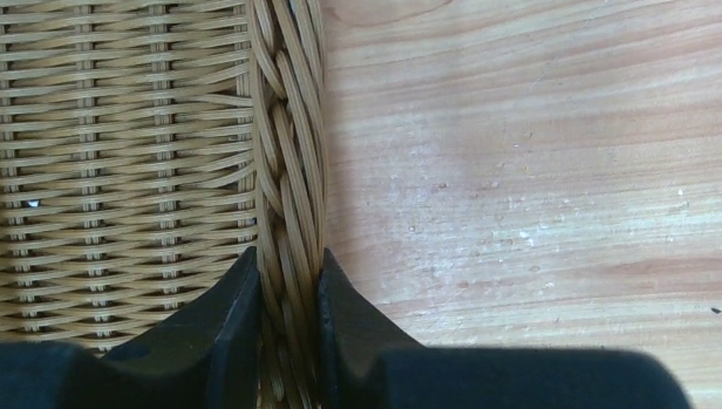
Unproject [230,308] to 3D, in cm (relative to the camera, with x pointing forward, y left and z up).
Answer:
(9.4, 2.5, -2.0)

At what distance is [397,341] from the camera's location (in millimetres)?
81

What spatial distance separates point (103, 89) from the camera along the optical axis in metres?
0.157

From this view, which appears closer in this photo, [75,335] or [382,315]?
[382,315]

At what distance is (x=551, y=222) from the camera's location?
0.184 m

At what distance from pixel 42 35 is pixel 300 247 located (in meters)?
0.116

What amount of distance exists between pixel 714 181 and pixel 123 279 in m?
0.207

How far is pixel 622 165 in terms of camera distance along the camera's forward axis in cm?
18.0

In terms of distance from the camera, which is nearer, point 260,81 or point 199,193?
point 260,81

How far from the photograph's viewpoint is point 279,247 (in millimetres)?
118

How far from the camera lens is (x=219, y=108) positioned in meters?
0.161

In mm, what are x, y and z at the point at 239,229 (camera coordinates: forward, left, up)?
(169, 42, -8)

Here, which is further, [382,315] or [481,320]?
[481,320]

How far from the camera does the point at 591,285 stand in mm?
189

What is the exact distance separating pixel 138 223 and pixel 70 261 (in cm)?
3.0

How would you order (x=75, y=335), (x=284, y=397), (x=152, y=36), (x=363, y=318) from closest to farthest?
(x=363, y=318) < (x=284, y=397) < (x=152, y=36) < (x=75, y=335)

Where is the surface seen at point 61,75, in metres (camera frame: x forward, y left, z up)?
(0.155, 0.098, 0.042)

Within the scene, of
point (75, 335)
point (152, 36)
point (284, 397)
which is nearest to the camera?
point (284, 397)

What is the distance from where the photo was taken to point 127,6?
0.498 ft

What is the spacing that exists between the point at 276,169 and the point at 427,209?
0.259ft

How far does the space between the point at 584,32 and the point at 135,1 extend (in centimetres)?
14.5

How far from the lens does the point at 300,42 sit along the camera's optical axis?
11.1cm
